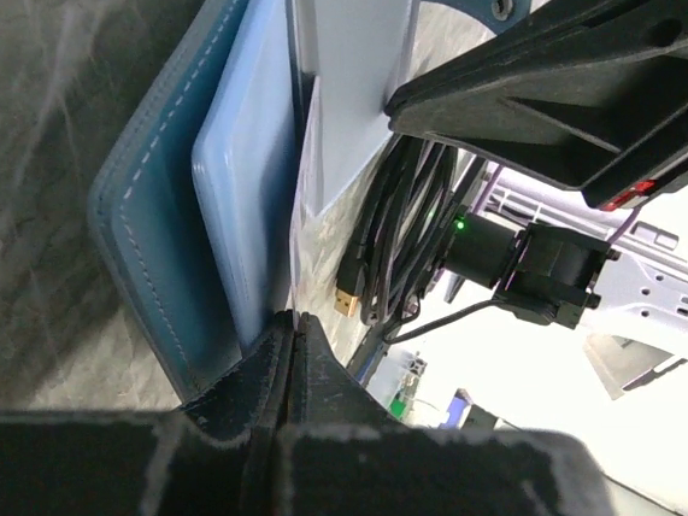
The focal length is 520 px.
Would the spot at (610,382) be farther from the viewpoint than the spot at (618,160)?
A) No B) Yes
B)
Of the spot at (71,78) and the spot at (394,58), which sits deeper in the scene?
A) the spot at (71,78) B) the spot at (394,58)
B)
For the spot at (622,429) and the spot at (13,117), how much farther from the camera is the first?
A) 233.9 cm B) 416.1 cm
A)
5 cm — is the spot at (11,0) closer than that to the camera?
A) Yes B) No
B)
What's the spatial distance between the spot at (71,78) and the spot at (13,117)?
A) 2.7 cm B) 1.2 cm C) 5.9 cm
B)
